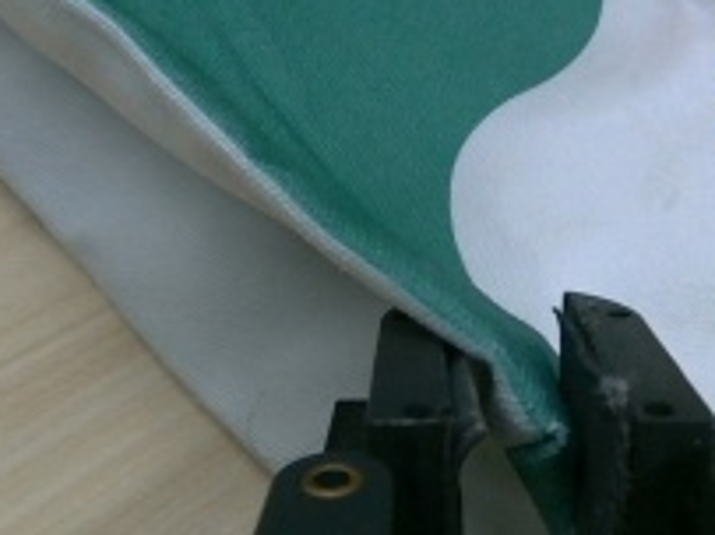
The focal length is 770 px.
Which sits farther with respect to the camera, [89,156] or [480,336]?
[89,156]

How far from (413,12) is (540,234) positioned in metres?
0.07

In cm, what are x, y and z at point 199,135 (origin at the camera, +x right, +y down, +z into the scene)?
(-2.4, -2.0, 12.1)

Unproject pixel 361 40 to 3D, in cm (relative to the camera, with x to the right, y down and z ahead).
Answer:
(0.1, -5.3, 18.3)

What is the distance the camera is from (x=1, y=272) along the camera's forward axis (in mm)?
158

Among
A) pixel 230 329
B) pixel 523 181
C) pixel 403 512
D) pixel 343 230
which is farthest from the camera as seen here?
pixel 523 181

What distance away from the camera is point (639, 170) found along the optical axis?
16.2 cm

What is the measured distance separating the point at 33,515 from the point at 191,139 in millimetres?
66

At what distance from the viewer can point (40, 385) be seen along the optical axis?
143mm

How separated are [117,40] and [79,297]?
0.05 meters

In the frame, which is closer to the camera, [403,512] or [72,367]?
[403,512]

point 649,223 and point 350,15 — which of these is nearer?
point 649,223

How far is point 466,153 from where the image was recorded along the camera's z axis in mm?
166

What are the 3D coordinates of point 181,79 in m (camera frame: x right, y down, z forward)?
(-0.029, -0.031, 0.134)

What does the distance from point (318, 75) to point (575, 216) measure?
0.218ft

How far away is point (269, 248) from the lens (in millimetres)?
146

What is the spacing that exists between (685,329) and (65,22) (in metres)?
0.13

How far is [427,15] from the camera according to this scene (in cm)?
18.7

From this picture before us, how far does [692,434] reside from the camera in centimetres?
7.2

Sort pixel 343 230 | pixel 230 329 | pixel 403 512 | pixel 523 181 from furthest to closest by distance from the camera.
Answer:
pixel 523 181, pixel 230 329, pixel 343 230, pixel 403 512

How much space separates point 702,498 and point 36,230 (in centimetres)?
13.7

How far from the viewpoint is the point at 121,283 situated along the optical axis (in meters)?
0.15

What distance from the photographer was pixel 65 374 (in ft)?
0.47
